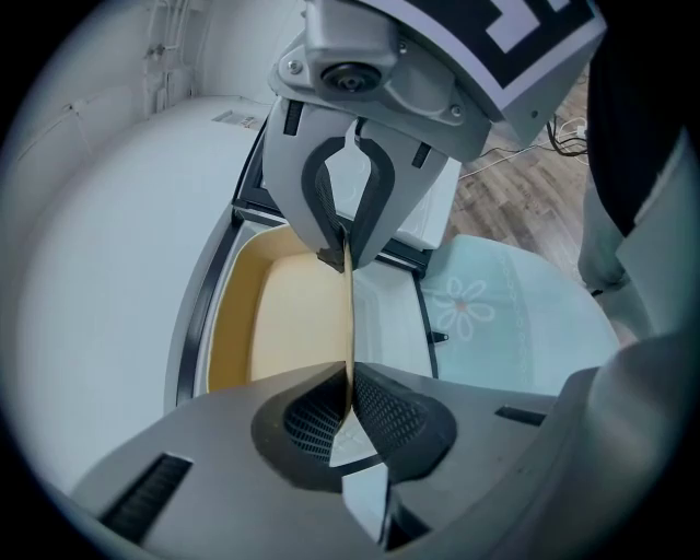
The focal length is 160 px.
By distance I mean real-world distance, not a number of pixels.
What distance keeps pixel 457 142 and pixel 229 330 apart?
245mm

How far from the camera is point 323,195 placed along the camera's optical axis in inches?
3.85

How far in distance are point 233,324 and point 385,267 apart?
0.344 meters

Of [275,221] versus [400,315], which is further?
[400,315]

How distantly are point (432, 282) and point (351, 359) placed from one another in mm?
386

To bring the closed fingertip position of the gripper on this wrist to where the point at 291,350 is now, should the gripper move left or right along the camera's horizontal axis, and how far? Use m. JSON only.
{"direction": "left", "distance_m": 0.066}

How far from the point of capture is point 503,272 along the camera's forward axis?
0.875 ft

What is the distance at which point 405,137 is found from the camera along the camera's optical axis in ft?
0.215

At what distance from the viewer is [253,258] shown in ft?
0.625

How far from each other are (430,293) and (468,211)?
1.053 m

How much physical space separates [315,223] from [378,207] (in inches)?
1.63

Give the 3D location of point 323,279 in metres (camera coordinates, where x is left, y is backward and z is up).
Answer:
(0.028, -0.171, 0.001)

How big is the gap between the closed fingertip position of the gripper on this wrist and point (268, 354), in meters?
0.106

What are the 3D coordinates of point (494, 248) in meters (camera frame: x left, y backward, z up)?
(-0.315, -0.290, 0.068)

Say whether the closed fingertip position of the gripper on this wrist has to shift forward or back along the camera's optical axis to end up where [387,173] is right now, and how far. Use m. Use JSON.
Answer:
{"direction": "back", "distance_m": 0.030}

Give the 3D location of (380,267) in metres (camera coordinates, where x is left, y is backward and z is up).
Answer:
(-0.074, -0.409, 0.032)

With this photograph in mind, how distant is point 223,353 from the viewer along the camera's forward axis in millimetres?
141

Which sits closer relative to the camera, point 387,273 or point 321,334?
point 321,334

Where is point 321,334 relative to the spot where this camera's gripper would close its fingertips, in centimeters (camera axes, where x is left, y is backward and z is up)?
(3.6, -4.1, 0.2)

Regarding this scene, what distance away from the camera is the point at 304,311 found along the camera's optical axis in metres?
0.164

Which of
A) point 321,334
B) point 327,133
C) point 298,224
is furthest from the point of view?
point 321,334

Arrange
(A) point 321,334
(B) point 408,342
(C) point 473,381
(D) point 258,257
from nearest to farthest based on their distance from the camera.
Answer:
(A) point 321,334 → (D) point 258,257 → (C) point 473,381 → (B) point 408,342

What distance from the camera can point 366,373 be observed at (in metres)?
0.092

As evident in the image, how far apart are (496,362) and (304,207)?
404mm

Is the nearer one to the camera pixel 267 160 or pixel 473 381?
pixel 267 160

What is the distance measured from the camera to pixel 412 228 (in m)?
0.315

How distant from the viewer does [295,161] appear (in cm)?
7.2
